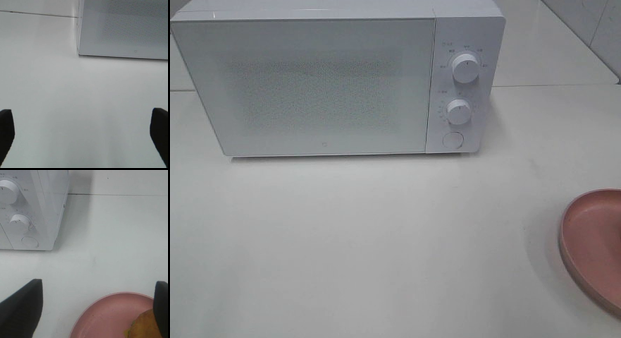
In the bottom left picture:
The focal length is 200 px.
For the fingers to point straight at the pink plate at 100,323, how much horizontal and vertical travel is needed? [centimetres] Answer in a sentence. Aligning the claw with the pink plate at 100,323 in the gripper frame takes 0.5 centimetres to the right and 19.6 centimetres down.
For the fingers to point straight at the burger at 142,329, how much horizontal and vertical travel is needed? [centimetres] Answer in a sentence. Aligning the claw with the burger at 142,329 in the gripper frame takes 6.1 centimetres to the right and 14.1 centimetres down.
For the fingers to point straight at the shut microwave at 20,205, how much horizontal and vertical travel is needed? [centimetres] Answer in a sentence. Aligning the claw with the shut microwave at 20,205 in the gripper frame takes 14.0 centimetres to the left and 0.3 centimetres up.
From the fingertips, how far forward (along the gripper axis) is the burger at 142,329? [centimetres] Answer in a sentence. Depth-wise, along the approach, the burger at 142,329 lies in front of the fingers by 11.3 centimetres.
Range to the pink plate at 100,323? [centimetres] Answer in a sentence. Along the camera's viewing axis, the pink plate at 100,323 is 36.3 centimetres out.
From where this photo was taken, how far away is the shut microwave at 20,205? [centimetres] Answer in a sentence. The camera is separated from the shut microwave at 20,205 by 36.7 centimetres.
